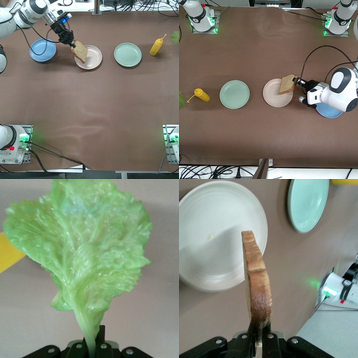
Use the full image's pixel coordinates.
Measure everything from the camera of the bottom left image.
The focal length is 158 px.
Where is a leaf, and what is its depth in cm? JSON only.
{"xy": [84, 252], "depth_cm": 13.5}
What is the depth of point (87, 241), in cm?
13.6
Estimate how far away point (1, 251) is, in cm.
19.8
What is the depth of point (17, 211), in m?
0.138
